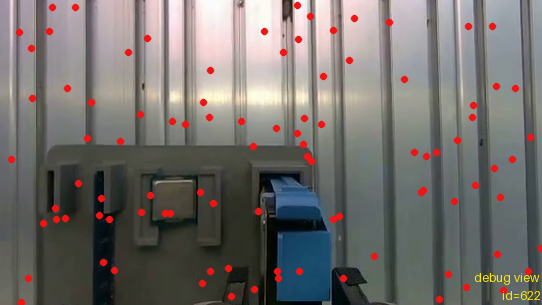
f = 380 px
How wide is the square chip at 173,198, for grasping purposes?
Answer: approx. 3.2 cm
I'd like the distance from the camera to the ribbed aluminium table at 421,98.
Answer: approx. 30.8 cm
